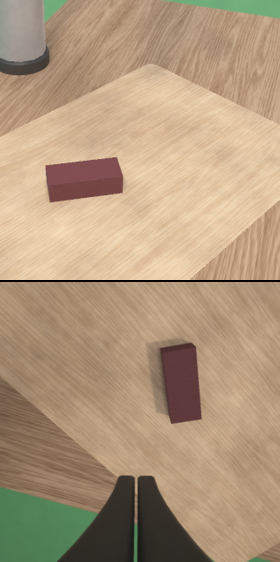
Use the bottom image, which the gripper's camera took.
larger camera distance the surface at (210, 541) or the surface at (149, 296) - the surface at (210, 541)
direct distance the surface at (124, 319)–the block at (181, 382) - 9.5 cm
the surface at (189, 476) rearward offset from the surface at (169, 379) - 8.8 cm
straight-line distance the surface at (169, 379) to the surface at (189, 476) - 15.8 cm
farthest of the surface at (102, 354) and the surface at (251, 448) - the surface at (251, 448)
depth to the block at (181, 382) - 32.9 cm
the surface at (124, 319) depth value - 32.5 cm
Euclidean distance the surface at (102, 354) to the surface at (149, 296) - 8.3 cm
